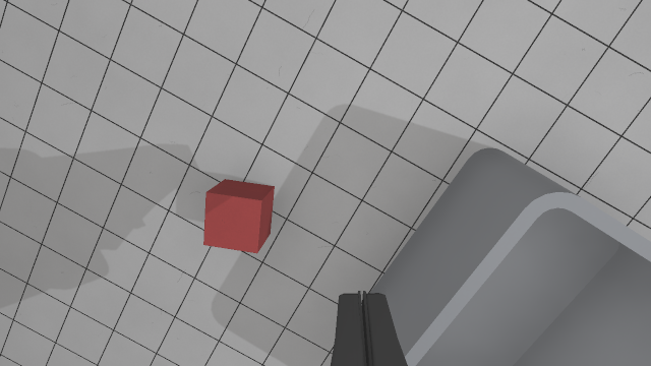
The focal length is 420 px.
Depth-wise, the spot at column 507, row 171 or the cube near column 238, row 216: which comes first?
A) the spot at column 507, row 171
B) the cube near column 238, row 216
A
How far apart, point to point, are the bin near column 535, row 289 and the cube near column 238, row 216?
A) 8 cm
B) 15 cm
B
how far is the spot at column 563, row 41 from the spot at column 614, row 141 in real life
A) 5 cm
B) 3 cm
A
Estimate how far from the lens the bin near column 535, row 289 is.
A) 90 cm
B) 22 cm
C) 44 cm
B
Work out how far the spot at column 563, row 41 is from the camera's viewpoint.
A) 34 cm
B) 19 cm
B
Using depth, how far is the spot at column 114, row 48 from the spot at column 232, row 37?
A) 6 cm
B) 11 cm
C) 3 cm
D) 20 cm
A
